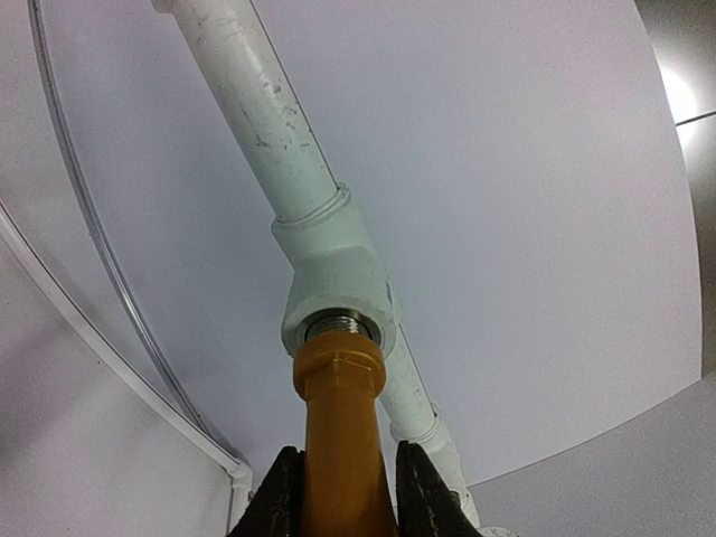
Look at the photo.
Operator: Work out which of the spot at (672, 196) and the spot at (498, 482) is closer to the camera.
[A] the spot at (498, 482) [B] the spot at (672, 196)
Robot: [B] the spot at (672, 196)
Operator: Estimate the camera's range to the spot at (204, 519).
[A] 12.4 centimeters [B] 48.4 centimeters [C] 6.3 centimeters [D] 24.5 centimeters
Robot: [B] 48.4 centimeters
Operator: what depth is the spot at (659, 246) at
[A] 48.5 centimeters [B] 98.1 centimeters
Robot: [A] 48.5 centimeters
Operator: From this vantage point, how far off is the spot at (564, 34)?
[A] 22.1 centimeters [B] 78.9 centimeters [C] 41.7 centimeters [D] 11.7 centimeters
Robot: [C] 41.7 centimeters
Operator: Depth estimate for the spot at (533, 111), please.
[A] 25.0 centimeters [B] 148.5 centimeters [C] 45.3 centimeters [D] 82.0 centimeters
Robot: [C] 45.3 centimeters
